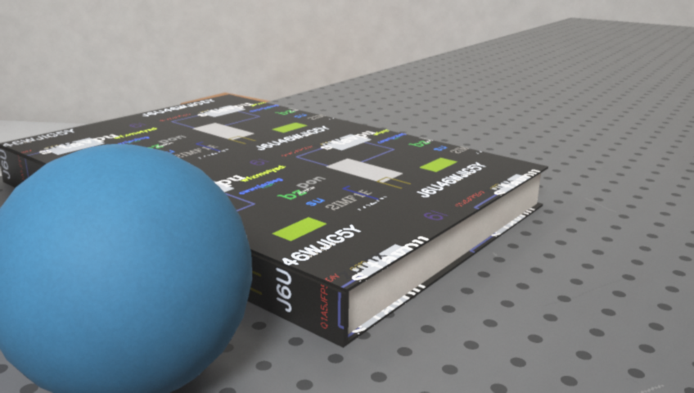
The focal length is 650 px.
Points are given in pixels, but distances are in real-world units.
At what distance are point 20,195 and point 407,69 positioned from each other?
17.17 inches

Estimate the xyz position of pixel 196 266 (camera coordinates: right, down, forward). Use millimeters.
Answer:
(-29, 14, 125)

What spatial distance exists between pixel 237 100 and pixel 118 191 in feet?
0.760

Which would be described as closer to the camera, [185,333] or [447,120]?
[185,333]

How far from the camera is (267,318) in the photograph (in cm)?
18.0

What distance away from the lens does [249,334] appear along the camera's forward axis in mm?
173

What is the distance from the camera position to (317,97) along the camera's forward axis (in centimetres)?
43.4

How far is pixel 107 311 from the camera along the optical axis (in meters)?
0.117

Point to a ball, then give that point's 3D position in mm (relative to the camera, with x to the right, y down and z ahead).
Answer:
(119, 272), at (-41, 14, 118)

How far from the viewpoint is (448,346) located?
16.9cm

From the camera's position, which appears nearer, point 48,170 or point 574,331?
point 48,170

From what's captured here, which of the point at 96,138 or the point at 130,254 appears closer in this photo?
the point at 130,254

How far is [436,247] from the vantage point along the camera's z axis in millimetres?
200

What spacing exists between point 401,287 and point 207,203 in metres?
0.075

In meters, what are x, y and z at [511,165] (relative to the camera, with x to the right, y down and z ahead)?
(0.065, -0.012, 0.254)

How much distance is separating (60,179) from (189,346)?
0.041 meters

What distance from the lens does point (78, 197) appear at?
0.399 ft

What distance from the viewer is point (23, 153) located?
25.8 centimetres
